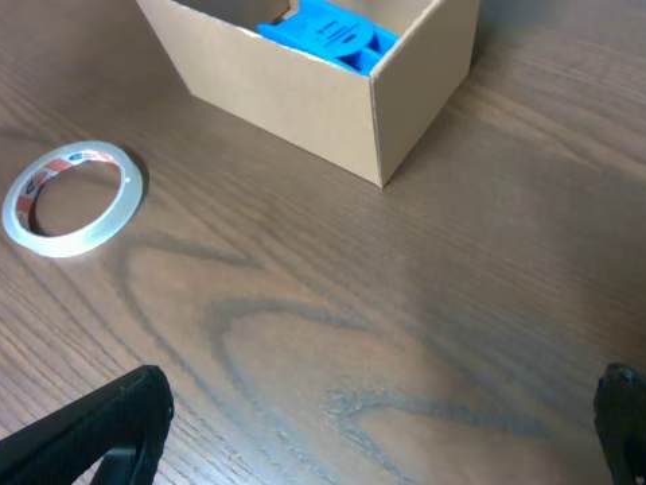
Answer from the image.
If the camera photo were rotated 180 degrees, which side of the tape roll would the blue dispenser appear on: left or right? Left.
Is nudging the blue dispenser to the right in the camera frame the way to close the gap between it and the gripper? Yes.
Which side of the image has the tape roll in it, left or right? Left.
